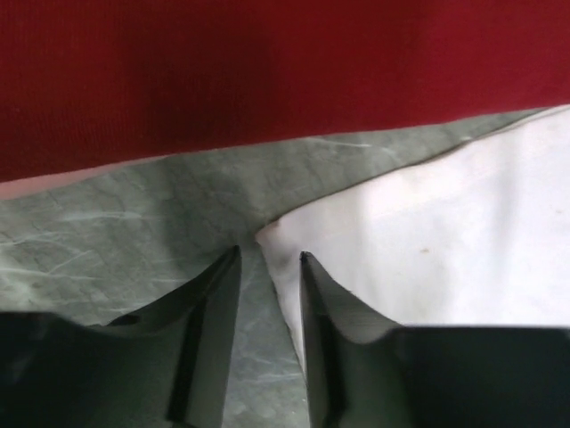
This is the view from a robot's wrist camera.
1. Estimate the distance between the camera and point <281, 415>. Report lengths in millimeters. Just the number.
204
2. Range to point <107, 374>, in millimeters? Just the number.
47
3. From the camera, how far is point <461, 229>, in millimeters? Just the number.
186
4. Pick the farther one: point <337, 169> or point <408, 241>.
point <408, 241>
